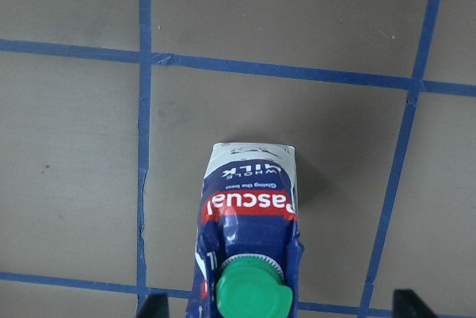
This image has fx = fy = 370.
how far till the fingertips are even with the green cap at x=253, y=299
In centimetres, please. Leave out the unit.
0.6
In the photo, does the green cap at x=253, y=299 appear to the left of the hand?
Yes.
